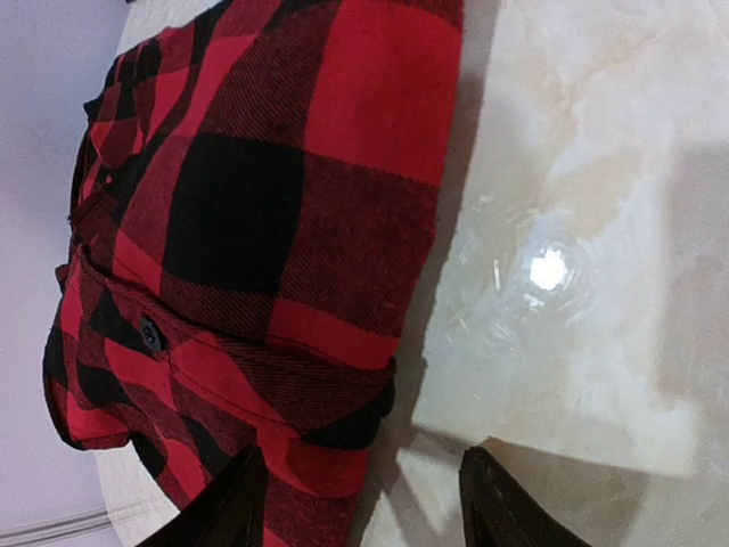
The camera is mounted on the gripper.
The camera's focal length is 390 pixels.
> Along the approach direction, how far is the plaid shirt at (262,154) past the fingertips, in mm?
30 millimetres
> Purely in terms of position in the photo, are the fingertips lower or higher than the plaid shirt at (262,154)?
lower
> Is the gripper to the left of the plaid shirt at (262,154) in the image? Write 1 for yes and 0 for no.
0
